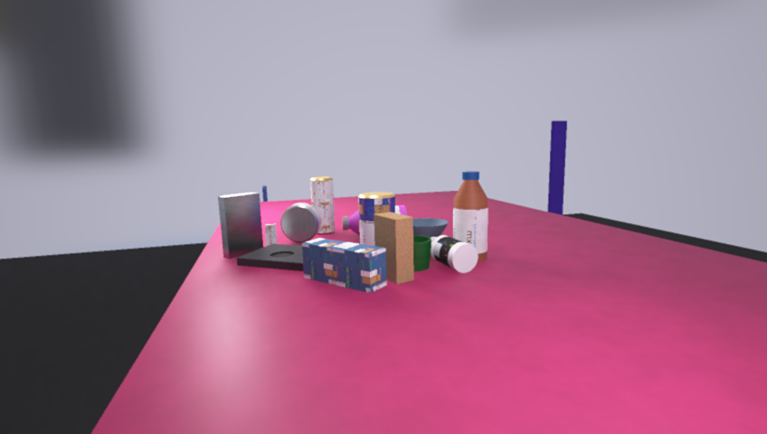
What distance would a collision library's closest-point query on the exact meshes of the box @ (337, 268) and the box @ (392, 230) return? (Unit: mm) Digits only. 15
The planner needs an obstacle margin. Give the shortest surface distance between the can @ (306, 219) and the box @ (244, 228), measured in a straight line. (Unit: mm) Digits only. 62
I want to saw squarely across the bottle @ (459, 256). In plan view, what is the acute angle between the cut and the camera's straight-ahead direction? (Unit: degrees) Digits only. 68
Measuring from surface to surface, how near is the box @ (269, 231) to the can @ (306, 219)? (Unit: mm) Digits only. 36
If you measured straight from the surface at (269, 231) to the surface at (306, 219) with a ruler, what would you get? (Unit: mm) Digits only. 83
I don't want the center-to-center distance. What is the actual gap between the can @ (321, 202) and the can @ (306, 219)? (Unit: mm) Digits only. 46
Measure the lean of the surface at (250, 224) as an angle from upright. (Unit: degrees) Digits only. 0
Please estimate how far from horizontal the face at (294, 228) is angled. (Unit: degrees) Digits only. 90
